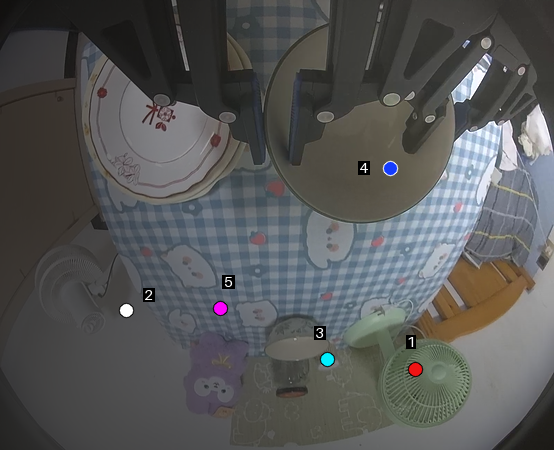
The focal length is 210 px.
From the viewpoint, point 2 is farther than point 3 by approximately 14.9 cm.
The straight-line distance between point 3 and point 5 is 28.7 cm.
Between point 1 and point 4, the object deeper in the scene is point 1.
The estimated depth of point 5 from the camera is 37.5 cm.
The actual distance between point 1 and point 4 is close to 36.8 cm.
